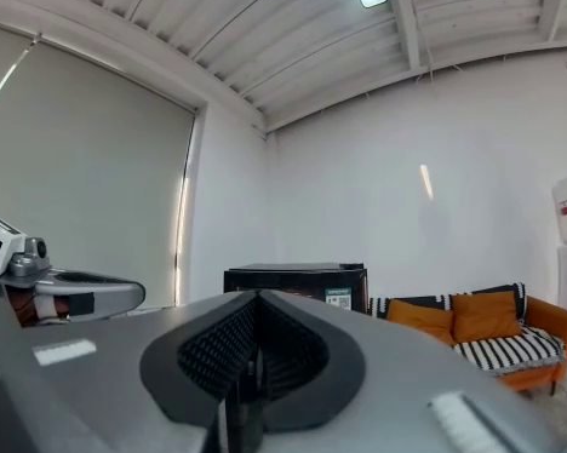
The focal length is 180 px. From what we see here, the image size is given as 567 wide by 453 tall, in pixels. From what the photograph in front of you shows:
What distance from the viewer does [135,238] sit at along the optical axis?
3.746 feet

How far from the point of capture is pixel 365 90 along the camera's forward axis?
159.2 centimetres

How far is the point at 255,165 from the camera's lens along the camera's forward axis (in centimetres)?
208.8

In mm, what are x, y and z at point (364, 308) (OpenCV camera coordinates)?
(211, 215, 458)

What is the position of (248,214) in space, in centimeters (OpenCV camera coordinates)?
(-36.6, -12.0, 192.7)

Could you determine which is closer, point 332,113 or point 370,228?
point 370,228

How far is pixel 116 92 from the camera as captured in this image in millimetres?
924

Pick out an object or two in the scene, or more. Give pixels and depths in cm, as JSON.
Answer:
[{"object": "fridge", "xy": [299, 284], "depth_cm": 48.1}]

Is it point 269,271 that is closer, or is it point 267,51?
point 269,271

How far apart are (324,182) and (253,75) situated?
54.93 inches

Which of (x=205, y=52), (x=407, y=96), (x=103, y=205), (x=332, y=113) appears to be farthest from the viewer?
(x=332, y=113)

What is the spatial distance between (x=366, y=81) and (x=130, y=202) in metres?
2.51

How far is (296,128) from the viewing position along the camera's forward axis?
7.139ft

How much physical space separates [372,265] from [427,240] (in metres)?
0.51

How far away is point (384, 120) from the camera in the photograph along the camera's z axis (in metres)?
1.60

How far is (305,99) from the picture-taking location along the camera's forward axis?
193.1cm

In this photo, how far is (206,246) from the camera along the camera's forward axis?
145.2 centimetres

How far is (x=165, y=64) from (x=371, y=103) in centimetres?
212.9
